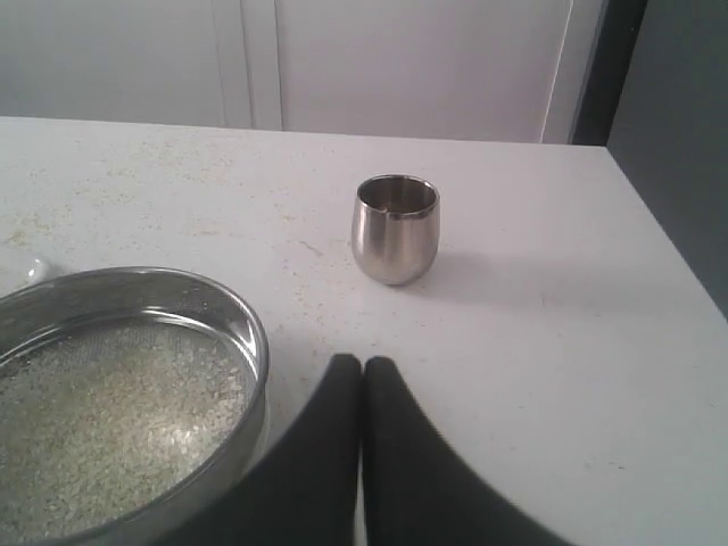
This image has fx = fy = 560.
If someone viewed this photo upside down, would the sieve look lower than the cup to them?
no
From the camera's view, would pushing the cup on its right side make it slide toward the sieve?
yes
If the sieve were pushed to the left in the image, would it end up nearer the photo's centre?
no
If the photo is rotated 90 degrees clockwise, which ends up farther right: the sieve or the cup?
the cup
